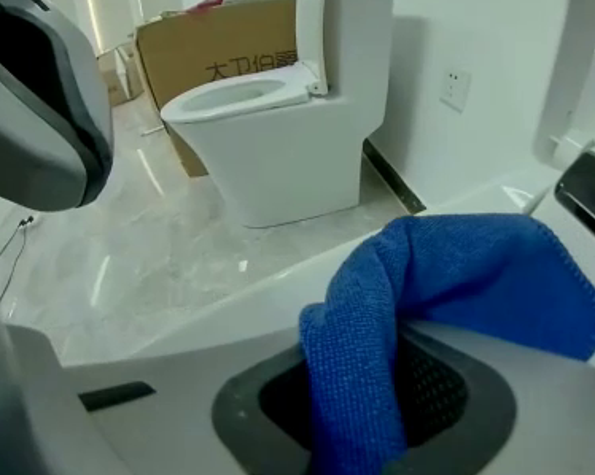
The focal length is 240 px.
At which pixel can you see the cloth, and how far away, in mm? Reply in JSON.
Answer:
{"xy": [473, 277], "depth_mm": 91}

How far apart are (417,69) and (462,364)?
0.681 metres

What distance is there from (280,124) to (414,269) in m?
0.531

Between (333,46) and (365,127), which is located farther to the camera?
(365,127)

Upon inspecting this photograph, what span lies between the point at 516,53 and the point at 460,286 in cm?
42.0

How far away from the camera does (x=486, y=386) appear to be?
1.80 inches

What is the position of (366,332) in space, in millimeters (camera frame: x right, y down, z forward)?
(20, 31, 72)

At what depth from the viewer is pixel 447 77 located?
378 mm

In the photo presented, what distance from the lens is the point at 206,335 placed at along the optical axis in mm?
131

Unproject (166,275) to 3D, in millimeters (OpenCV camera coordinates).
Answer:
(-421, 127, 772)

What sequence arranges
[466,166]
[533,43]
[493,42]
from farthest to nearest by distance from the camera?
[466,166]
[493,42]
[533,43]

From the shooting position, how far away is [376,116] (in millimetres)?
549

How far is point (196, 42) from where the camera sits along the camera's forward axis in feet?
2.305

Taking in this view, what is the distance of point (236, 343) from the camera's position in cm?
12.7

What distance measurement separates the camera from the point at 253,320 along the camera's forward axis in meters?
0.132

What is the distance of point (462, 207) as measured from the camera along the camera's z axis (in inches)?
5.08

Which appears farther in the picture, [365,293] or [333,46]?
[333,46]

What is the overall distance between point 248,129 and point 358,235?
1.475 ft
